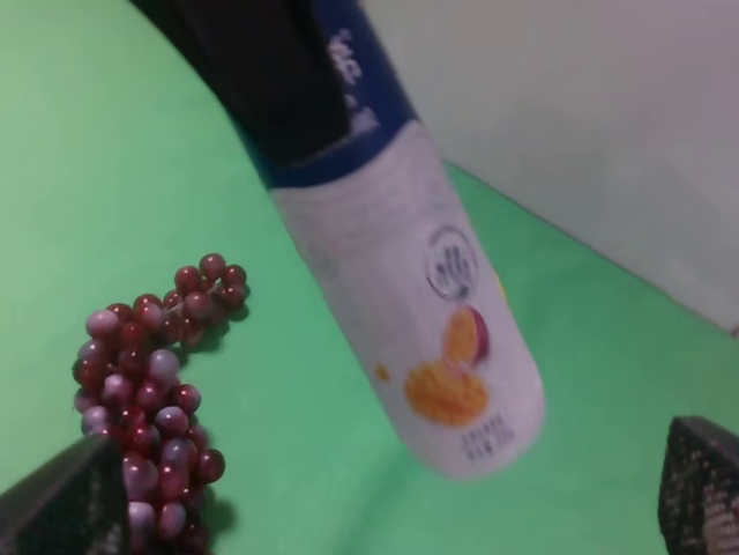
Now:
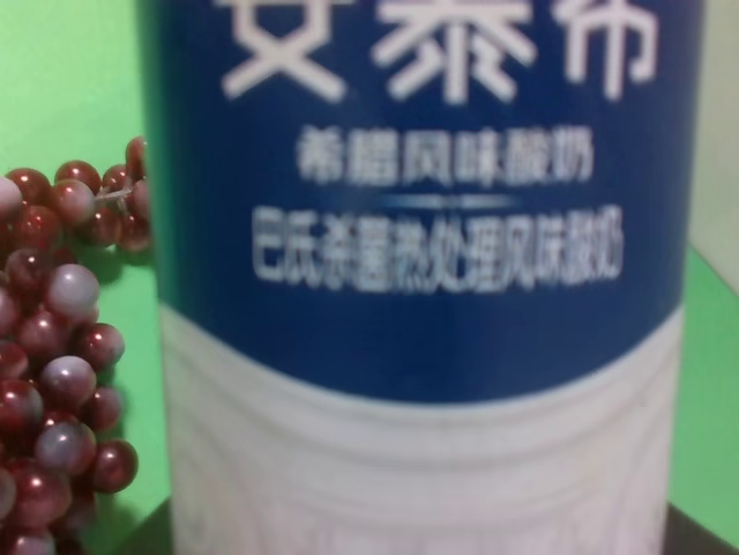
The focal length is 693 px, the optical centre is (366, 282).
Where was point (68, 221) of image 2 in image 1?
[150, 328]
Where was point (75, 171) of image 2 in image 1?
[146, 300]
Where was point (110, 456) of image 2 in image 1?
[206, 458]
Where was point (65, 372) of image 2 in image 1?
[168, 416]
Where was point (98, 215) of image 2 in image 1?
[167, 322]
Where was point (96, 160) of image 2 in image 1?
[156, 292]
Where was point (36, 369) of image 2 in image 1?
[150, 418]
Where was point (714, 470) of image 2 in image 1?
[651, 401]
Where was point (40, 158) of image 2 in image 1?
[120, 300]
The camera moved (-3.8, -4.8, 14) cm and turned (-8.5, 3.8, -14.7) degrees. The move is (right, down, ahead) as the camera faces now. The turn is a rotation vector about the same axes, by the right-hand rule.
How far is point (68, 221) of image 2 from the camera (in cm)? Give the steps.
Match in image 1: (150, 328)
Lens distortion: small
With the camera's turn undone = (150, 328) rotated by (8.5, -3.8, 14.7) degrees = (106, 162)
Parallax in y = 162 − 221 = -59 px
Pixels from centre = 162 − 282 = -120 px
Depth = (focal length × move down − pixels from centre × move ahead) / parallax = (693 × (-4.8) − (-120) × 14) / (-59) = (-3326.4 − (-1680)) / (-59) = -1646.4 / (-59) = 27.9 cm
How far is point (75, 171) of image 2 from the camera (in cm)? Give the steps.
Match in image 1: (146, 300)
Lens distortion: small
With the camera's turn undone = (146, 300) rotated by (8.5, -3.8, 14.7) degrees = (107, 132)
Parallax in y = 132 − 171 = -39 px
Pixels from centre = 132 − 282 = -150 px
Depth = (focal length × move down − pixels from centre × move ahead) / parallax = (693 × (-4.8) − (-150) × 14) / (-39) = (-3326.4 − (-2100)) / (-39) = -1226.4 / (-39) = 31.4 cm
